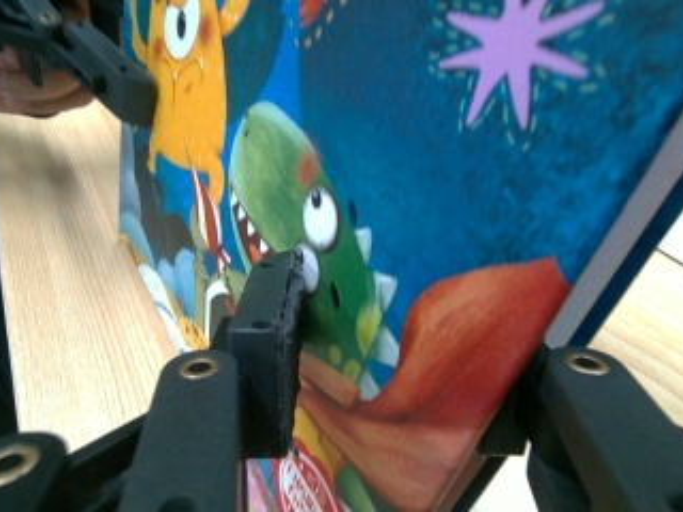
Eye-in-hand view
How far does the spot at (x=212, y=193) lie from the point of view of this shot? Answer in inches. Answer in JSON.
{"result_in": 6.0}

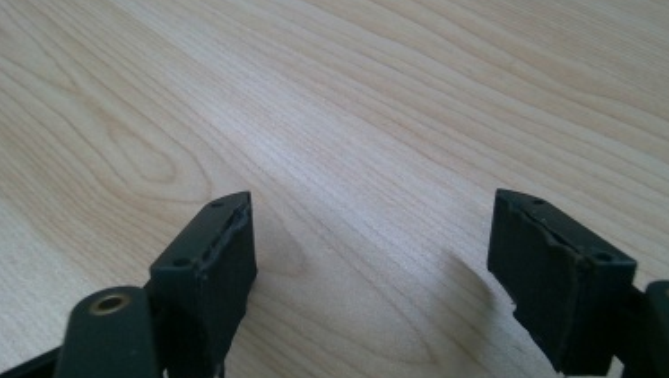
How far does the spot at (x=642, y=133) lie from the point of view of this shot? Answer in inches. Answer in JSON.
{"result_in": 5.6}

